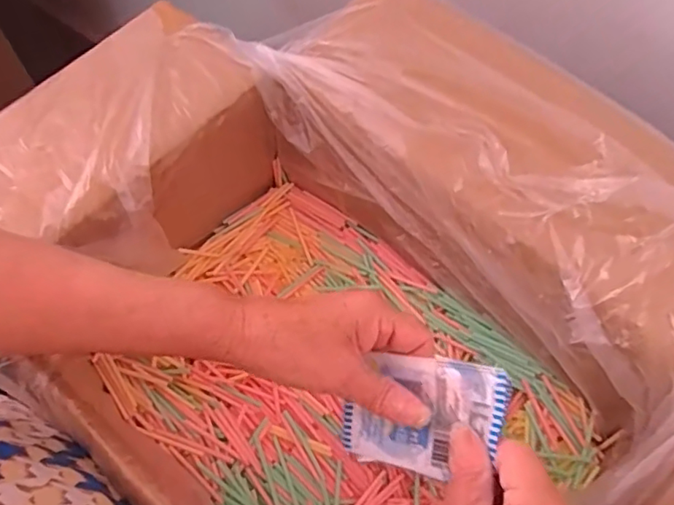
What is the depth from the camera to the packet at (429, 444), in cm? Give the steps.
Edge pixels: (343, 413), (506, 413)
Physical span across the line of sight ≈ 9.7 cm
Apparent span = 506 - 343 = 163 px
Focal length ≈ 560 px
Distance = focal length * physical span / apparent span = 560 * 9.7 / 163 = 33.3 cm
